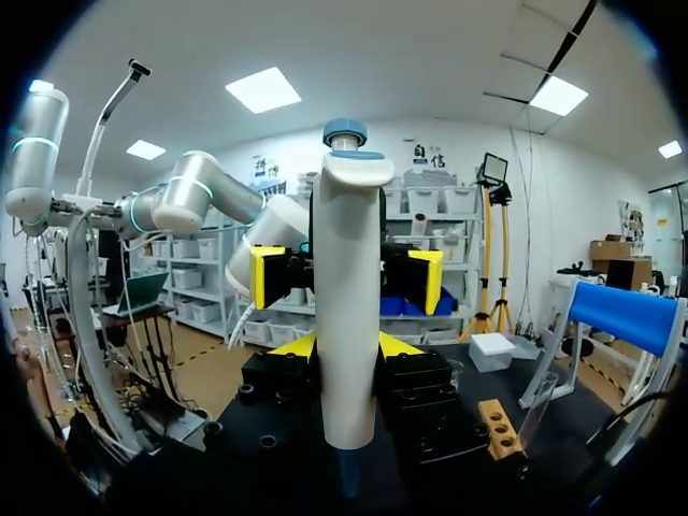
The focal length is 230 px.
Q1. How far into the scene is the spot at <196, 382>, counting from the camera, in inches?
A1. Approximately 52.0 inches.

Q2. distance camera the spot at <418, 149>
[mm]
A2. Close to 2292 millimeters.

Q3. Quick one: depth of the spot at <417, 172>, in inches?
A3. I'd say 90.5 inches.

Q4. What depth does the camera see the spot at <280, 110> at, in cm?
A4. 212.5 centimeters.

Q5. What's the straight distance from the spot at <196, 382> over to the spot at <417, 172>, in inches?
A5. Just about 116.5 inches.

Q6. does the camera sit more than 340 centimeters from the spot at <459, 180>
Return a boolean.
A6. false

